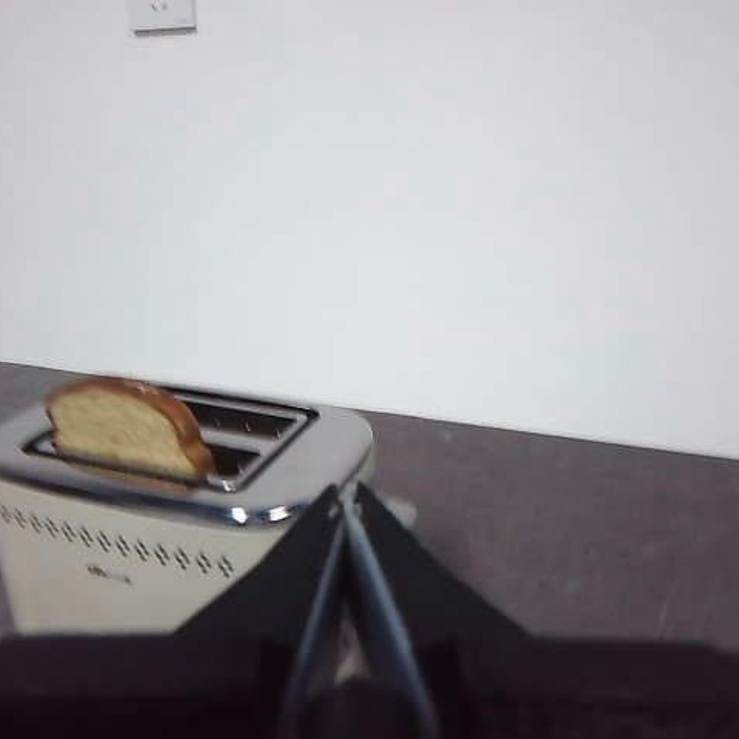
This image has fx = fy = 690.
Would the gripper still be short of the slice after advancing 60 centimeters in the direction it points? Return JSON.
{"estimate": false}
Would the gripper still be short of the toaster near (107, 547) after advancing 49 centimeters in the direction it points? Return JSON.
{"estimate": false}
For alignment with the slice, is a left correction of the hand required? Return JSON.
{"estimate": true}
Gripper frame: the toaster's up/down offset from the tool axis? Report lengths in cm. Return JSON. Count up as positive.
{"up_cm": -17.6}
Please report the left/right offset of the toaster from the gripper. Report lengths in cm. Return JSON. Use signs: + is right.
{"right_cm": -14.2}
